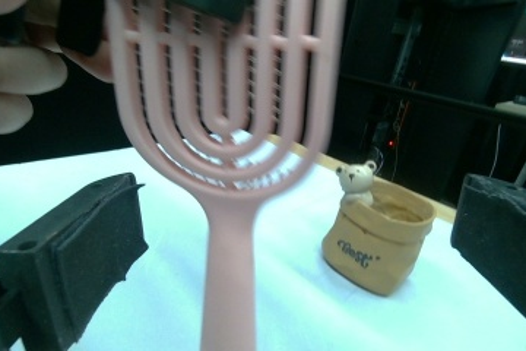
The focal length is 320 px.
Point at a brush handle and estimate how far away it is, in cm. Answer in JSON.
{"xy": [230, 224], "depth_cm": 10.1}
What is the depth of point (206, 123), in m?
0.091
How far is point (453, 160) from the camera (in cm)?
150.8
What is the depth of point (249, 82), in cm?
8.7
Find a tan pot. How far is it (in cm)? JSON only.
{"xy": [371, 243], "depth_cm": 25.7}
